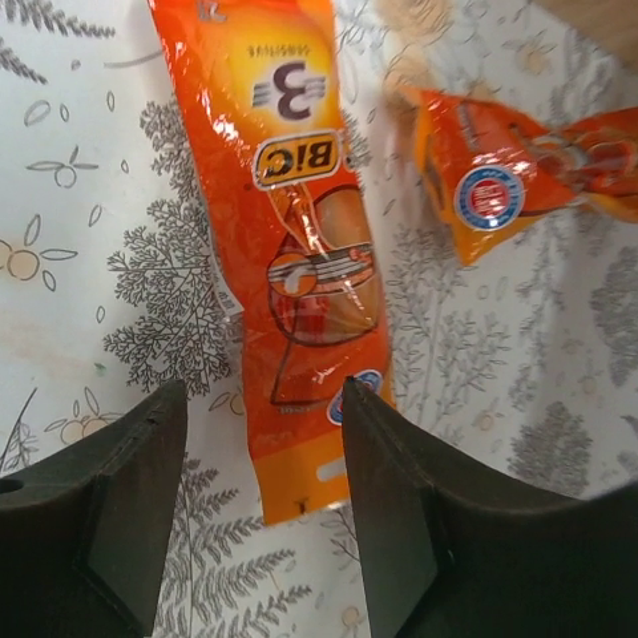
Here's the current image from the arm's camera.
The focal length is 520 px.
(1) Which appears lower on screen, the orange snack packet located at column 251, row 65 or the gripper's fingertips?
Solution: the gripper's fingertips
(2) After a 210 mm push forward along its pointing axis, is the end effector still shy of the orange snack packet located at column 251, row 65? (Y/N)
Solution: N
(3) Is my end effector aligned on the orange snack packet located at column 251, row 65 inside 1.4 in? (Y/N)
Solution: N
